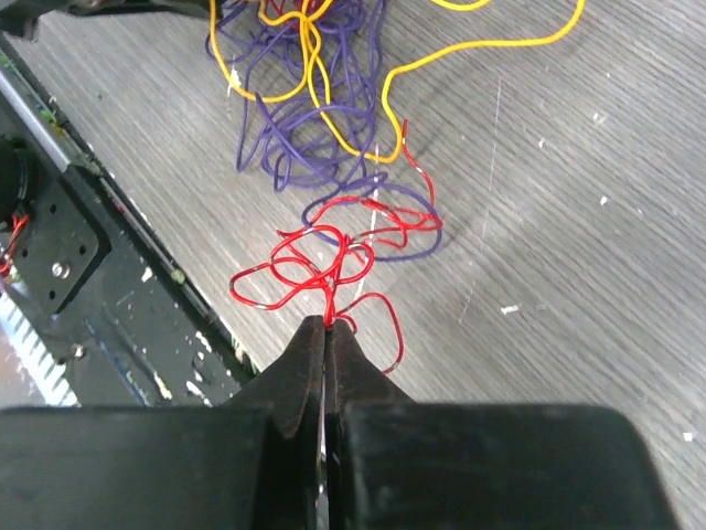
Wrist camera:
measured distance the surface at column 338, row 246 to the surface at column 370, row 55: 9.5 cm
measured distance the surface at column 297, row 145 to the surface at column 156, row 144: 9.9 cm
measured distance the surface at column 432, row 267 to the surface at column 172, row 359: 16.2 cm
